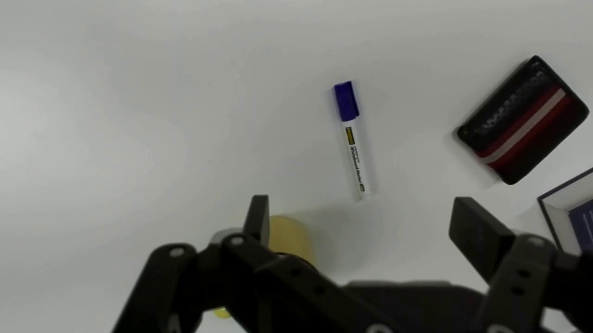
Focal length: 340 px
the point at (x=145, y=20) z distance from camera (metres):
0.32
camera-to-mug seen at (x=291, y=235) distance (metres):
0.36
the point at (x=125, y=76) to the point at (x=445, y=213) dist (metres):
0.38
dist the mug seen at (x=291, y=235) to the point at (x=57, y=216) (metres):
0.26
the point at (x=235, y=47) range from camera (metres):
0.33
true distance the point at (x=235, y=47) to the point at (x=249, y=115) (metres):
0.07
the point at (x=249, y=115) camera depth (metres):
0.35
